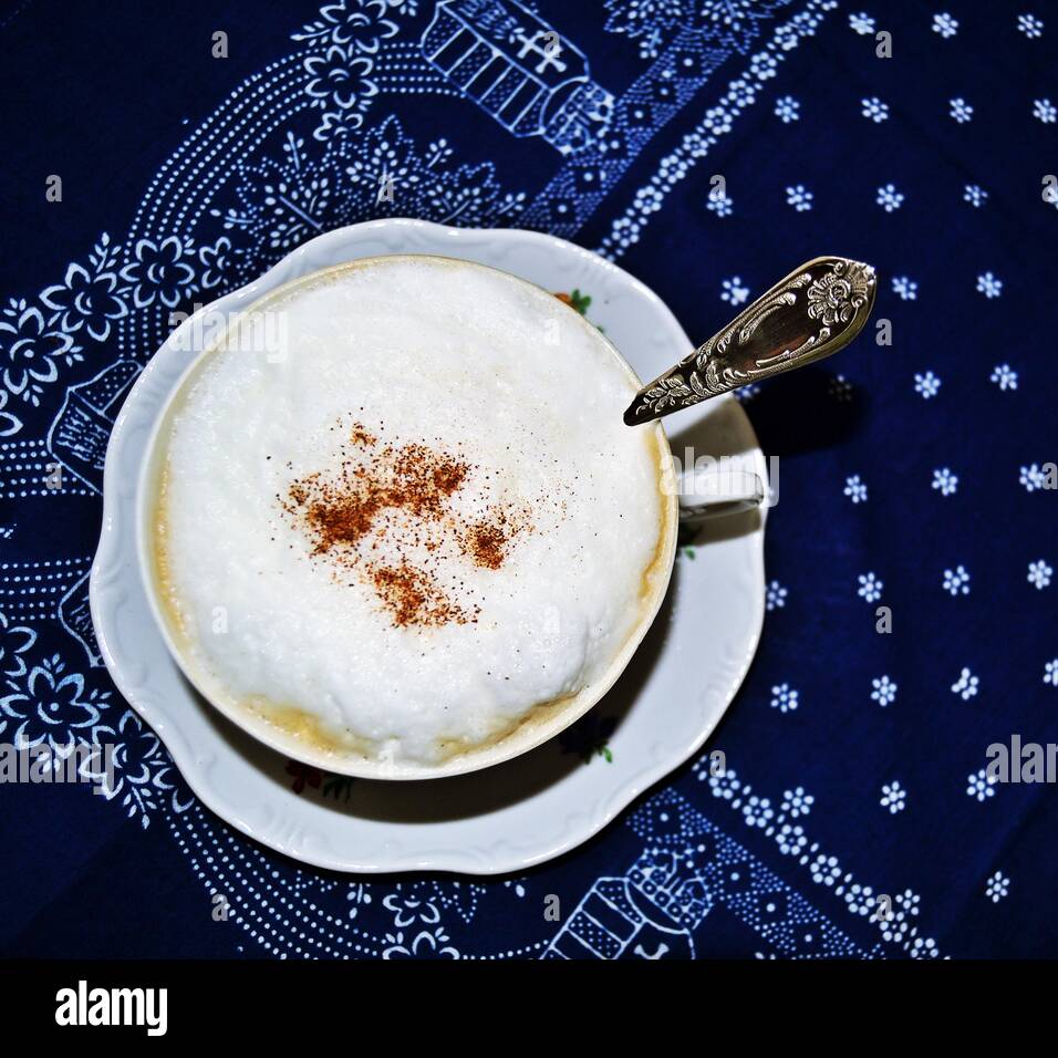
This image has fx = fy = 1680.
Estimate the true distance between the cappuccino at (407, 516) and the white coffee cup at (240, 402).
About 38 millimeters apart.
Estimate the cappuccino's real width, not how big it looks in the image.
Probably around 100 millimeters.
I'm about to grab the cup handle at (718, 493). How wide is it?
That'd be about 10 millimeters.
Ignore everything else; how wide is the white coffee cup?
It measures about 100 millimeters.
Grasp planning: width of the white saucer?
That'd be about 141 millimeters.
